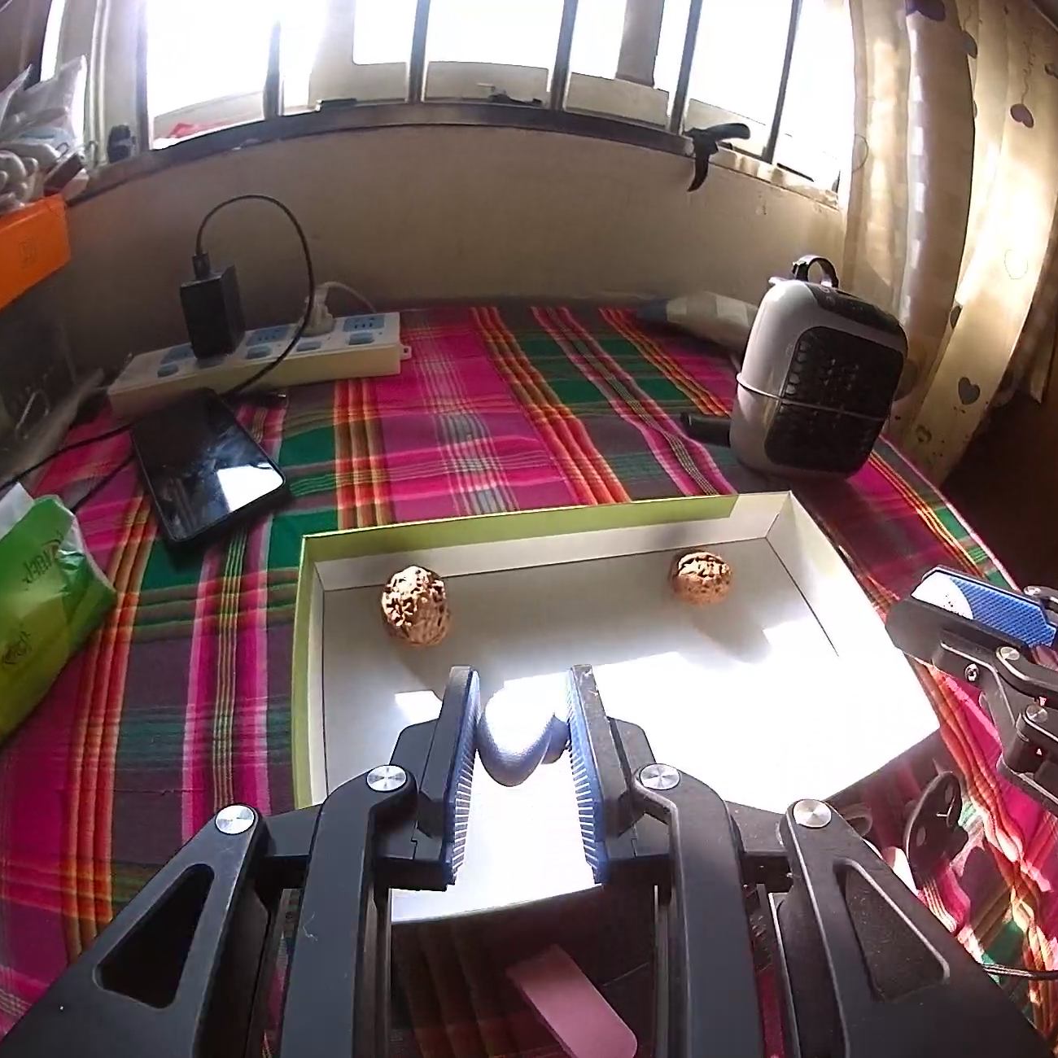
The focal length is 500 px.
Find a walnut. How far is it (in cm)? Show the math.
Position in the image: (413, 601)
Opposite edges: (408, 566), (420, 645)
Span in pixels = √((420 - 408)² + (645 - 566)²) = 80 px
Real span ≈ 3.1 cm
Depth = focal length × real span / span in pixels = 500 × 3.1 / 80 = 19.4 cm
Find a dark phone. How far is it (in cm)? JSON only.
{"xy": [205, 475], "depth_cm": 25.0}
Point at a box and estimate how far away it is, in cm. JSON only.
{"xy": [780, 692], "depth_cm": 19.8}
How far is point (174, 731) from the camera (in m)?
0.161
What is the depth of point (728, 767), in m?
0.173
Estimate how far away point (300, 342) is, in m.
0.341
